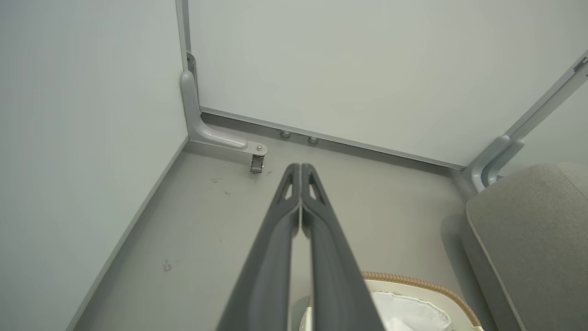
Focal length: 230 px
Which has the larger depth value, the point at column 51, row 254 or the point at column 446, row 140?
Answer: the point at column 446, row 140
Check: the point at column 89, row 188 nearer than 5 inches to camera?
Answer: no
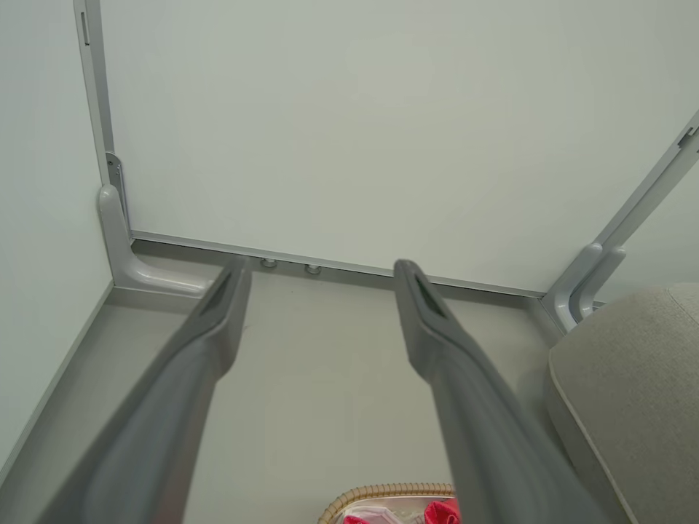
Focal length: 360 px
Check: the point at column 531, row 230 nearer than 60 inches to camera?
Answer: yes
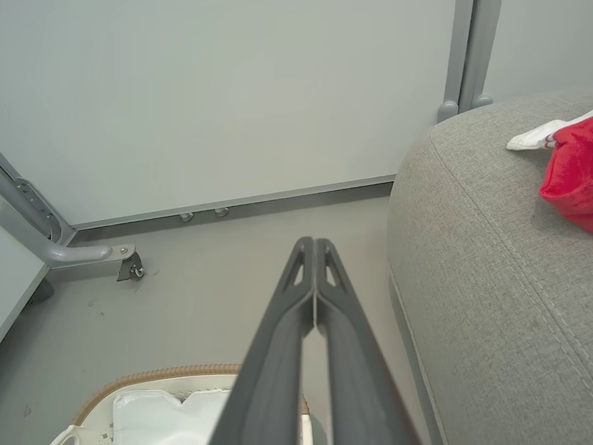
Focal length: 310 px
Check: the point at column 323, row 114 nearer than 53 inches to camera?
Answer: yes
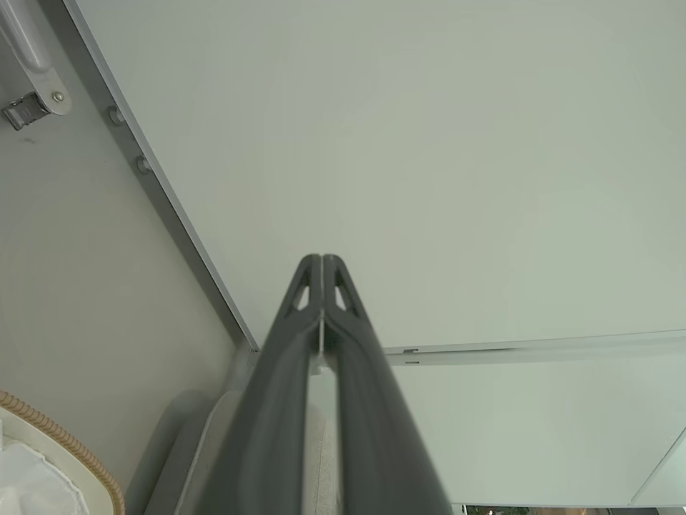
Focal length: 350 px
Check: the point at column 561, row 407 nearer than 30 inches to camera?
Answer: no
